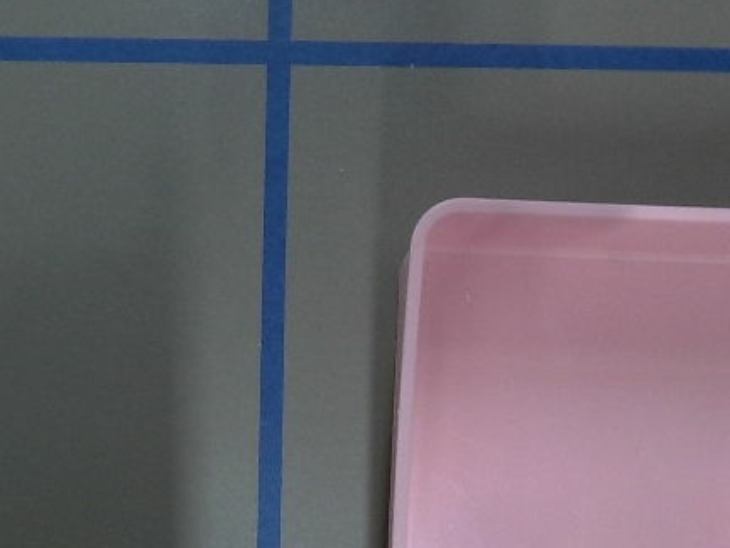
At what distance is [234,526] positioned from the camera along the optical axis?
12.93 inches

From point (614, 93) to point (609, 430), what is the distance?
141mm

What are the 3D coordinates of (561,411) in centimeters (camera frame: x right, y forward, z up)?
(8.3, 33.5, -5.8)

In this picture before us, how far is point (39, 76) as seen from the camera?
1.063ft

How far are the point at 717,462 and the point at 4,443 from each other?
30.4 centimetres

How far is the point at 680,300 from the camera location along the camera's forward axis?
33.9cm

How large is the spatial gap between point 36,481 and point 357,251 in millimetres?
170

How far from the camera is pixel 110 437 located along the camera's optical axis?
0.33 meters

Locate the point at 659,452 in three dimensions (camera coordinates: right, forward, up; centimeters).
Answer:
(12.4, 33.8, -7.6)

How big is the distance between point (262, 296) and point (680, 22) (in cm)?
20.8

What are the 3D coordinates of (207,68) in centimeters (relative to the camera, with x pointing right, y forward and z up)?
(-6.7, 32.9, 8.6)

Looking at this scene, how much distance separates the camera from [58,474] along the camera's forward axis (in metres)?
0.32

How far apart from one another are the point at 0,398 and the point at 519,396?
221 millimetres

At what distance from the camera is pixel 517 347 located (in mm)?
334

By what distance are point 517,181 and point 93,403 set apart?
8.02 inches

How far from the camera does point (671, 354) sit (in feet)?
1.11

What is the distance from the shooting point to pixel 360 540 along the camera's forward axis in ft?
1.09

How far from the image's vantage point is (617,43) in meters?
0.34
